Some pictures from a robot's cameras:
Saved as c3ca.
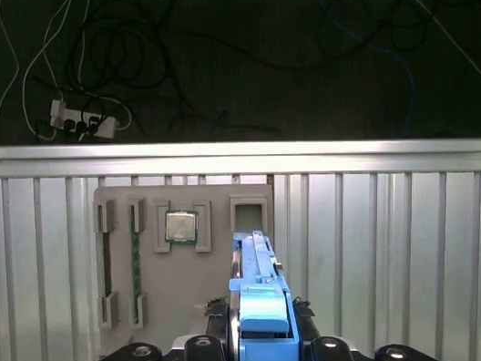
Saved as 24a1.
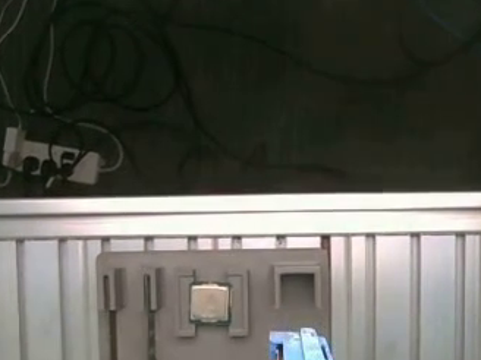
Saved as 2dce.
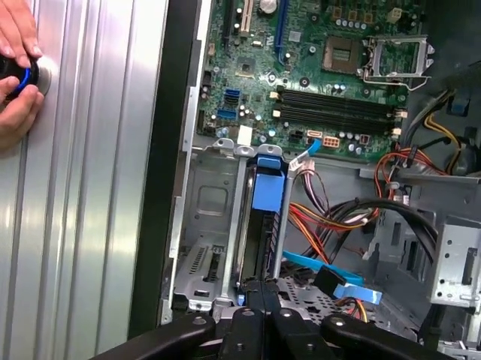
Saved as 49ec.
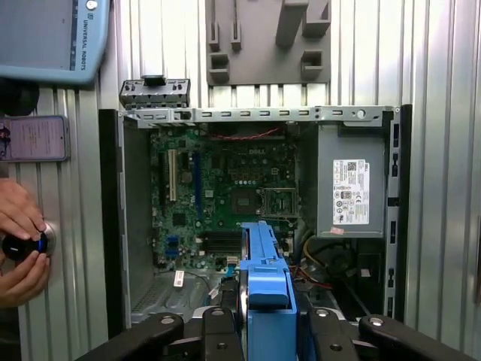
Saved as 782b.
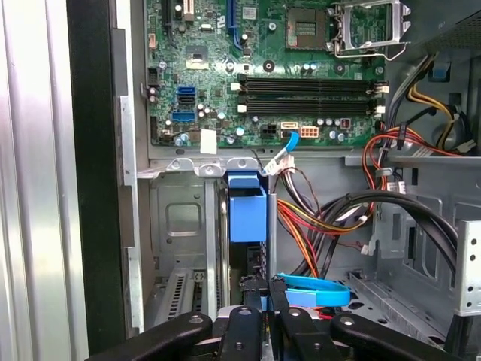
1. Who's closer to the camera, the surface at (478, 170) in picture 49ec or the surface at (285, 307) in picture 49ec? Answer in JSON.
{"answer": "surface at (285, 307) in picture 49ec"}
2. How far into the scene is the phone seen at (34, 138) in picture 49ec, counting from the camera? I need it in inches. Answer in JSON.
{"answer_in": 20.4}
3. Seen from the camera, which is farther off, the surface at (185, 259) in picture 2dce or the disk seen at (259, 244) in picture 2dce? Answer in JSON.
{"answer": "surface at (185, 259) in picture 2dce"}
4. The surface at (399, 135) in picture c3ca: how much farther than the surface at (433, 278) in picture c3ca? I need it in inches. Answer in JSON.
{"answer_in": 31.8}
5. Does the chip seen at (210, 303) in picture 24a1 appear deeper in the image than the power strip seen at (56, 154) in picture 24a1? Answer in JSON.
{"answer": false}
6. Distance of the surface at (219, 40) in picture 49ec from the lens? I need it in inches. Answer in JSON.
{"answer_in": 19.4}
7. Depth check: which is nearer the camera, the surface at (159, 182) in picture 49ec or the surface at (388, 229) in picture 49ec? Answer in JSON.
{"answer": "surface at (388, 229) in picture 49ec"}
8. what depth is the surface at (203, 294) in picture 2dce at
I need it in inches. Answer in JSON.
{"answer_in": 9.4}
